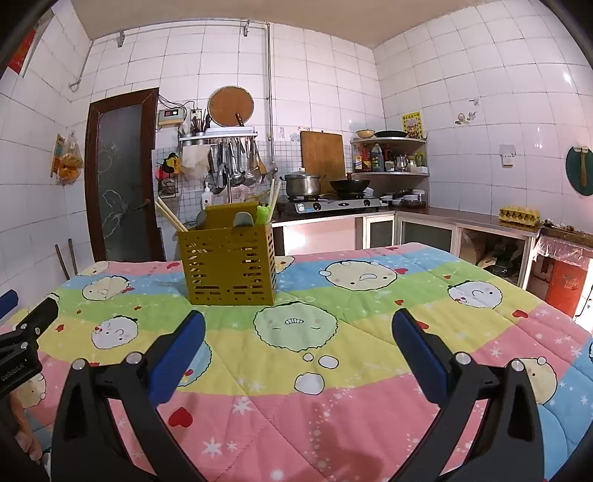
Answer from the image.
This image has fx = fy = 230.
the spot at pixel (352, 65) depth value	1881 millimeters
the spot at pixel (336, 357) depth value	227 millimeters
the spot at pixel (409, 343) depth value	85 millimeters
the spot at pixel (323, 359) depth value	224 millimeters
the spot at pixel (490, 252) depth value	1169 millimeters
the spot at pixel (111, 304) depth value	329 millimeters
